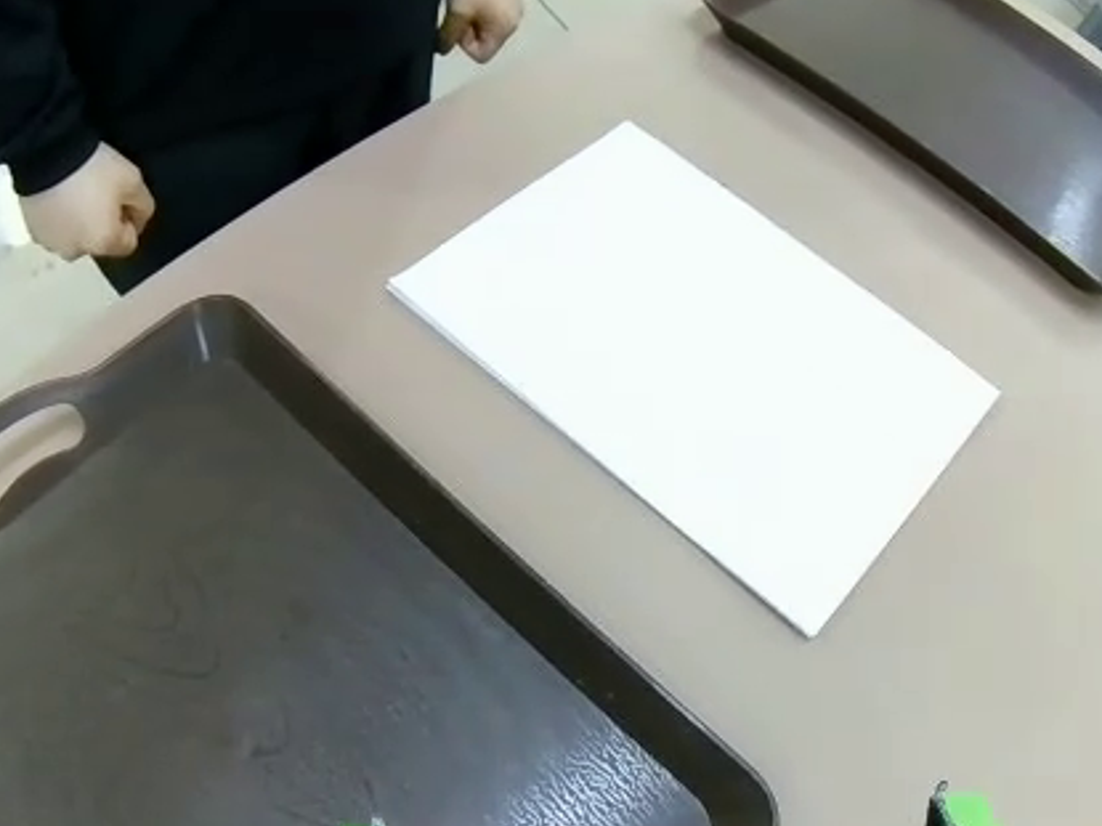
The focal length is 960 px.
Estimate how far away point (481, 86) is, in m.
0.598
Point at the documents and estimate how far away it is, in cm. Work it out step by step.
Pixel: (697, 359)
Opposite edges: (516, 195), (905, 516)
Span in the image = sqrt((905 - 516)^2 + (516 - 195)^2) = 504 px
Actual span ≈ 29.6 cm
Depth = focal length * actual span / span in the image = 960 * 29.6 / 504 = 56.4 cm
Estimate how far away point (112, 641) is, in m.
0.387
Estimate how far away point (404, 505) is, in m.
0.444
